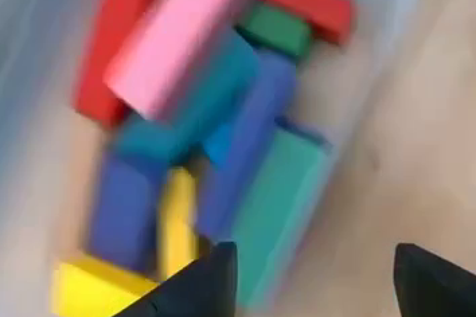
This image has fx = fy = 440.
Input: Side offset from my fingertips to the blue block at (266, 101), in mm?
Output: Left 15 mm.
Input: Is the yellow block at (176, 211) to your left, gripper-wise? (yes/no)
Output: Yes.
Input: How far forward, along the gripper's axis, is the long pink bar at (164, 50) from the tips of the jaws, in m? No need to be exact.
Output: 0.07 m.
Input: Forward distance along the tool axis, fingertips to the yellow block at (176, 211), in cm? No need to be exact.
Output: 7 cm.
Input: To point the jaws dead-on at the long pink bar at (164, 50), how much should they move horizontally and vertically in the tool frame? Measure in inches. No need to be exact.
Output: Left 2 in / up 2 in.
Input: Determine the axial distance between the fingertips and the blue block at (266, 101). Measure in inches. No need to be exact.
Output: 3 in.
